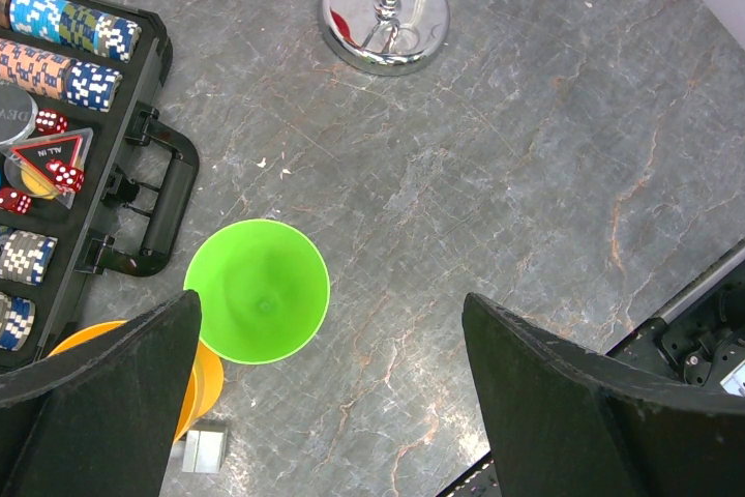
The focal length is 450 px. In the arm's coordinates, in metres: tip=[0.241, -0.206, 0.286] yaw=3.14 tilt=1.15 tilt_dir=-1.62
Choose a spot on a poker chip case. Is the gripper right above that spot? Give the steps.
Poker chip case: pixel (126, 128)
Spot straight below the gripper: (304, 347)
Error right in the image ≈ -0.157 m
Error up in the image ≈ 0.181 m
Image right, in the arm's axes = (cos(yaw), sin(yaw)) = (cos(3.14), sin(3.14)) = (-1.000, 0.002)
Image up, in the arm's axes = (-sin(yaw), cos(yaw)) = (-0.002, -1.000)
Move = error right · image right + error up · image up = -0.157 · (-1.000, 0.002) + 0.181 · (-0.002, -1.000) = (0.157, -0.181) m
Target = tip + move = (0.241, -0.206) + (0.157, -0.181) = (0.398, -0.387) m
Length of the move = √(0.157² + (-0.181)²) = 0.240 m
Lined up (within 0.02 m)? 0.240 ≥ 0.02, so no
